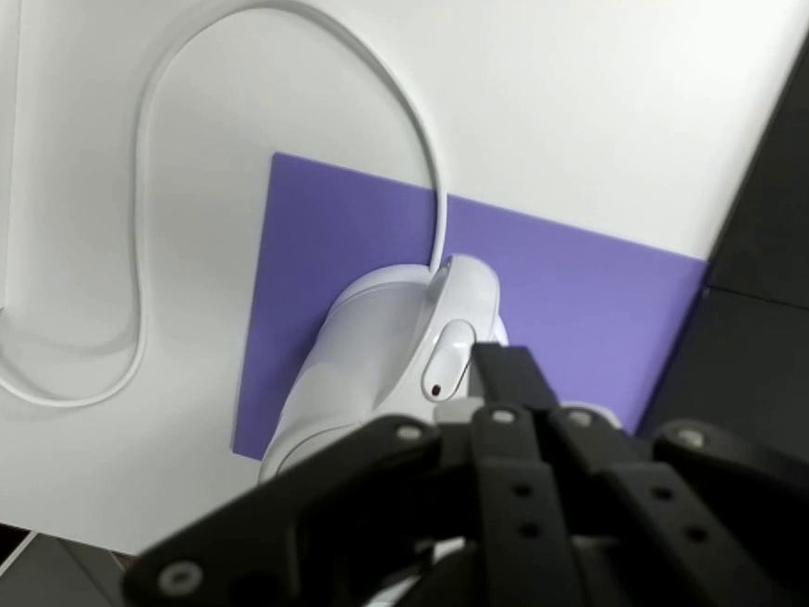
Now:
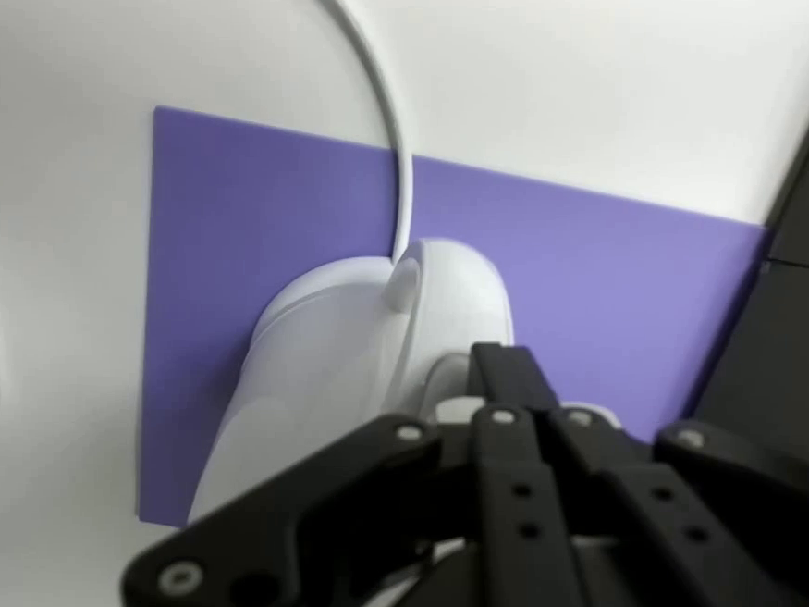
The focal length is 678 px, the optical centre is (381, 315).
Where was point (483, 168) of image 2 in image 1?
[497, 206]
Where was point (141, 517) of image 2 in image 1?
[234, 450]
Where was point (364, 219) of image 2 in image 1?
[411, 237]
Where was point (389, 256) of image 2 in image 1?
[428, 265]
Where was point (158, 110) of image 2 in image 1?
[276, 155]
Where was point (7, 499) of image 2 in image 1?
[140, 427]
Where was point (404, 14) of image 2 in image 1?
[445, 99]
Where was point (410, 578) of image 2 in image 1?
on the gripper
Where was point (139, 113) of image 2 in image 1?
[262, 155]
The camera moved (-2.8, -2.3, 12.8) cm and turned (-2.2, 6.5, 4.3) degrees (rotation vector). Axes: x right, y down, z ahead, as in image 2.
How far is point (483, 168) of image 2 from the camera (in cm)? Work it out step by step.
Same point in image 1: (497, 206)
Lens distortion: small
Corrected for the turn = (497, 206) rotated by (2.2, -6.5, -4.3) degrees = (410, 175)
Shift in x = 410 - 483 = -73 px
Pixels from centre = 410 - 381 = 29 px
Depth = (focal length * move right - pixels from centre * move ahead) / shift = (678 * (-2.8) - 29 * 12.8) / (-73) = (-1898.4 - 371.2) / (-73) = -2269.6 / (-73) = 31.1 cm
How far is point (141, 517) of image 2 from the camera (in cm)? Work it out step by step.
Same point in image 1: (234, 450)
Lens distortion: small
Corrected for the turn = (234, 450) rotated by (2.2, -6.5, -4.3) degrees = (163, 441)
Shift in y = 441 - 517 = -76 px
Pixels from centre = 441 - 315 = 126 px
Depth = (focal length * move down - pixels from centre * move ahead) / shift = (678 * (-2.3) - 126 * 12.8) / (-76) = (-1559.4 - 1612.8) / (-76) = -3172.2 / (-76) = 41.7 cm
